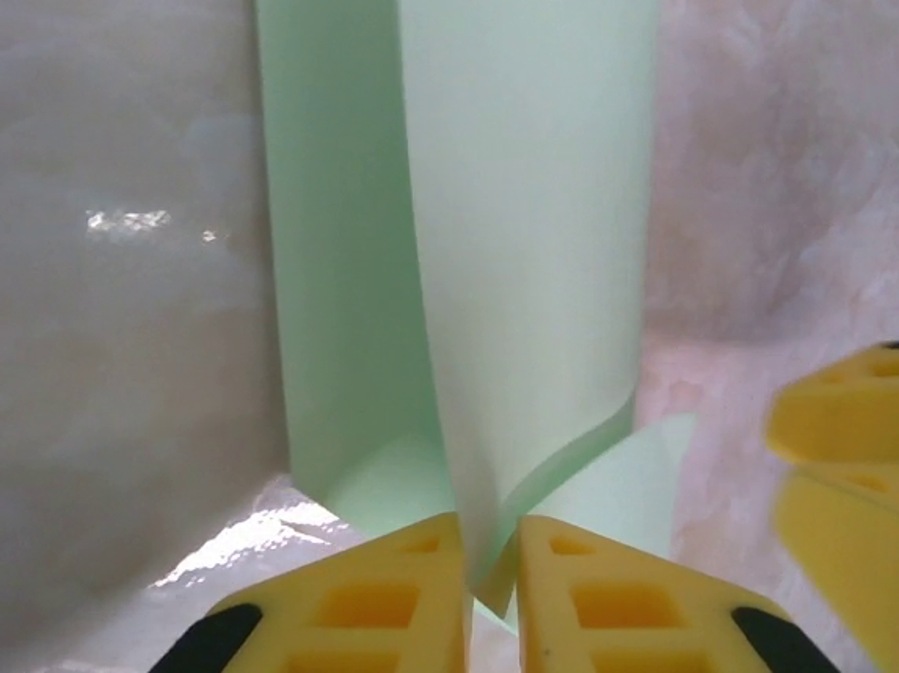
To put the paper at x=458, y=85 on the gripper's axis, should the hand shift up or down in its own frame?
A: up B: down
A: up

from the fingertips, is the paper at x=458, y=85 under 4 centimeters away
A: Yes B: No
B: No

